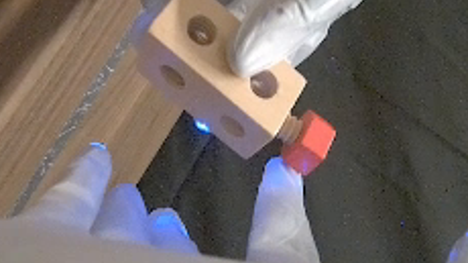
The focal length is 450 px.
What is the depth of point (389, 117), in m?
0.663
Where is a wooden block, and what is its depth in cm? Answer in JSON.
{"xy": [241, 104], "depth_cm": 17.7}
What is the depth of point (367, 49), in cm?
67.7
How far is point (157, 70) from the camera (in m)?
0.183
